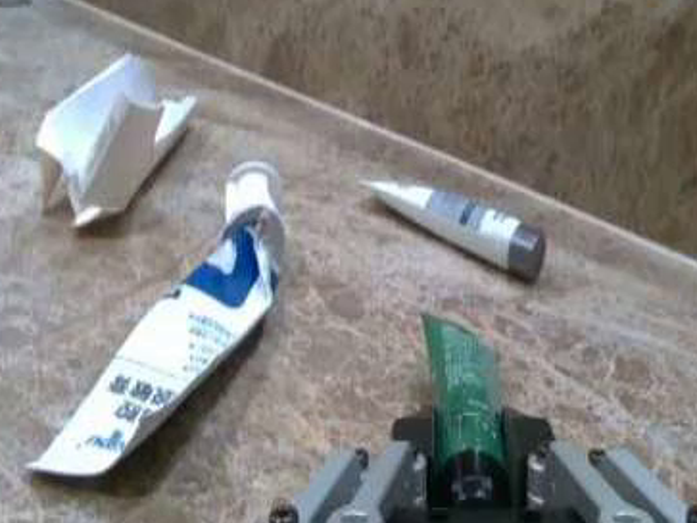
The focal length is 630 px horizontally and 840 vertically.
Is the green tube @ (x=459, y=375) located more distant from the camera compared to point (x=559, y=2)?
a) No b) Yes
a)
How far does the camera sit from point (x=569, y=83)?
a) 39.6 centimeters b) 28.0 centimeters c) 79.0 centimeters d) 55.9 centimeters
a)
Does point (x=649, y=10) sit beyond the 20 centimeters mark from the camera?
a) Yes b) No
a)
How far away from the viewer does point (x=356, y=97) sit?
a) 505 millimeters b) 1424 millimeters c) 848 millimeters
a)
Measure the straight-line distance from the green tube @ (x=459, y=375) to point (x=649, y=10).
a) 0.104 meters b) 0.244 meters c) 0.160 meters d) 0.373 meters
b)
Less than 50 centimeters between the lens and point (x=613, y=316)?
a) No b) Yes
b)
